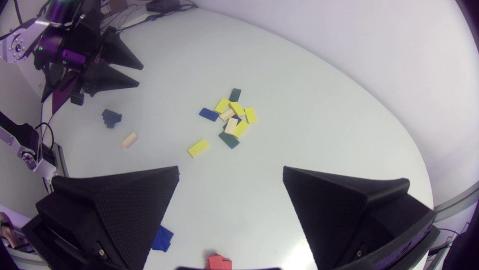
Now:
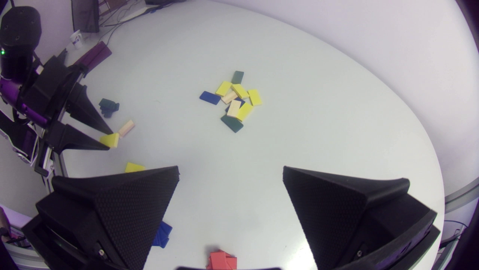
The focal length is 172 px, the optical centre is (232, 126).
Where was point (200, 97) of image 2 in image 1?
[200, 114]
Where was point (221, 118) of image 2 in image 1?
[219, 135]
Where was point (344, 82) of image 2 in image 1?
[336, 99]
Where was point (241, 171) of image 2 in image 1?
[236, 184]
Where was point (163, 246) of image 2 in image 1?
[165, 250]
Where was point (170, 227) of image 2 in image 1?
[172, 233]
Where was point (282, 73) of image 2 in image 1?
[277, 91]
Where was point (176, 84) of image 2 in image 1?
[176, 99]
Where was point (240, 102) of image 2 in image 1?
[237, 120]
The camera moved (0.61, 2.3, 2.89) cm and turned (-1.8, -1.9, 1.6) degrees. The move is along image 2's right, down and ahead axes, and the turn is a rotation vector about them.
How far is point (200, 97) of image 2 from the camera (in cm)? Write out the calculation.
Match in image 1: (200, 114)
Lens distortion: small
With the camera's turn undone = (200, 114) rotated by (1.8, 1.9, -1.6) degrees = (205, 109)
Disparity in y = 109 − 97 = 12 px
Pixels from centre = 109 − 126 = -17 px
Depth = (focal length × move down − pixels from centre × move ahead) ÷ disparity = (172 × 2.3 − (-17) × 2.89) ÷ 12 = (395.6 − (-49.13)) ÷ 12 = 444.73 ÷ 12 = 37.1 cm
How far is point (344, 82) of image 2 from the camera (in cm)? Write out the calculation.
Match in image 1: (336, 99)
Lens distortion: too large to triangulate
Estimated depth ≈ 40.0 cm
